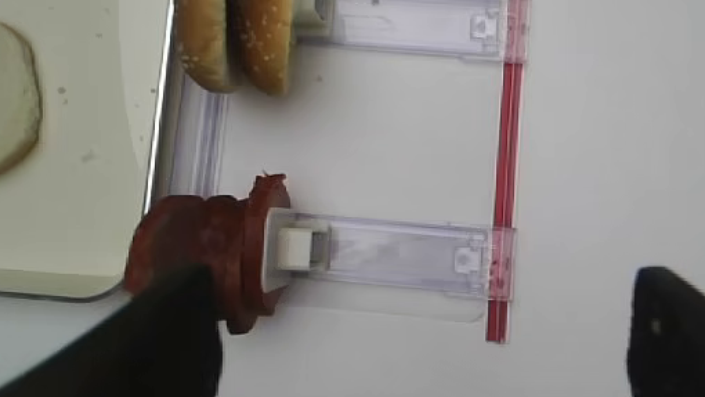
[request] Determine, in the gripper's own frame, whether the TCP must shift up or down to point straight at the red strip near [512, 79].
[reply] You'd move down.
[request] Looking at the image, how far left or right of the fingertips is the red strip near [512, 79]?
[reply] About 2.0 inches to the right.
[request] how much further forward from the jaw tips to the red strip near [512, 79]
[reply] Something like 10.2 inches.
